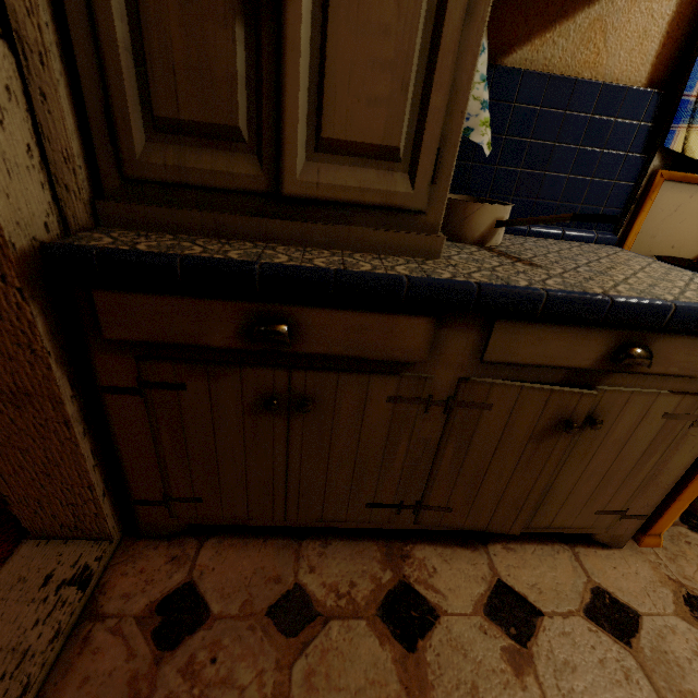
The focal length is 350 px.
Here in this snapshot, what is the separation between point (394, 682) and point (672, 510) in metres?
0.97

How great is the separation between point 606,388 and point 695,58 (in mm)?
1045

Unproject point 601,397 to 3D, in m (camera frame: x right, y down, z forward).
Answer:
(0.57, 0.11, 0.79)

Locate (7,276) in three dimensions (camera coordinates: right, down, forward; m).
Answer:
(-0.57, -0.12, 0.58)

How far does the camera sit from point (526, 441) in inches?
32.5

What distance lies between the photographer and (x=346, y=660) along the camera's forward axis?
79 cm

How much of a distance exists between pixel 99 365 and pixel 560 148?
140 cm

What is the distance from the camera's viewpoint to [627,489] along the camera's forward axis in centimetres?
95

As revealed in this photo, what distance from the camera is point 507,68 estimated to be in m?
1.00

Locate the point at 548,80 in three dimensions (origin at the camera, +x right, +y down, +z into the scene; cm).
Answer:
(58, -78, 101)

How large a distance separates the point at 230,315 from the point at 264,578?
2.37 ft

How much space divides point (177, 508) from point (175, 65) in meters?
0.96

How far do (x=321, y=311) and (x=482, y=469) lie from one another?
587mm

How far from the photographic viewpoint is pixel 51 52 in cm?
56

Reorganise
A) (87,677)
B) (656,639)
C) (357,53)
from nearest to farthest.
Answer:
(357,53) → (87,677) → (656,639)

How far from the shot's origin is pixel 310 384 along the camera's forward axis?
74cm

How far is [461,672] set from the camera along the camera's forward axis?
0.79 meters

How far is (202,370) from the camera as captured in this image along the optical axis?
2.32ft

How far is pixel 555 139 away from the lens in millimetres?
1089

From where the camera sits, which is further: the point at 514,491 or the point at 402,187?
the point at 514,491

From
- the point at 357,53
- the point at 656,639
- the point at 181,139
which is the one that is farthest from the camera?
the point at 656,639

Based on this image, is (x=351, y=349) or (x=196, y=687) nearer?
(x=351, y=349)

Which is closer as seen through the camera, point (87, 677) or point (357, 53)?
point (357, 53)
